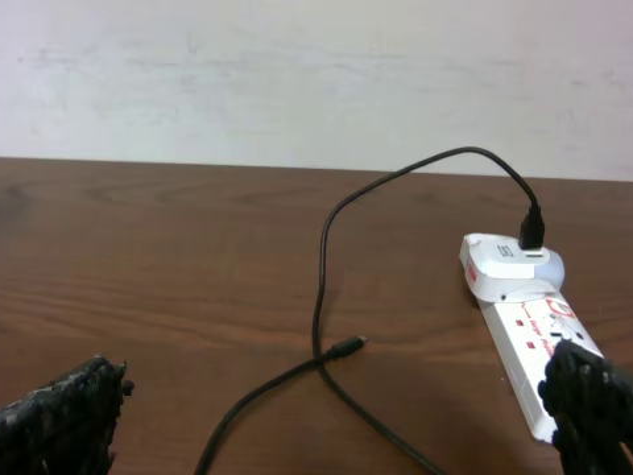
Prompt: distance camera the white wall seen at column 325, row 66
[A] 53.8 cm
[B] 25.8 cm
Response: [A] 53.8 cm

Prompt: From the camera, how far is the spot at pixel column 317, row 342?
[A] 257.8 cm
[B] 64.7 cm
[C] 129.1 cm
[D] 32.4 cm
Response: [D] 32.4 cm

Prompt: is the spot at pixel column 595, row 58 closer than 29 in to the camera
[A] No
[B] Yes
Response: [B] Yes

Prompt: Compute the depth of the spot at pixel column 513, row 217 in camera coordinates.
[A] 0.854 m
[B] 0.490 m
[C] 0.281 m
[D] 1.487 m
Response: [B] 0.490 m

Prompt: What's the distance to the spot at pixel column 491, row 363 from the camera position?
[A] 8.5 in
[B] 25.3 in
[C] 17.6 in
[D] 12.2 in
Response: [D] 12.2 in

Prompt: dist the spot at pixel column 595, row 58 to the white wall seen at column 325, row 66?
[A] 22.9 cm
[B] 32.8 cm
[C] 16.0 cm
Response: [B] 32.8 cm

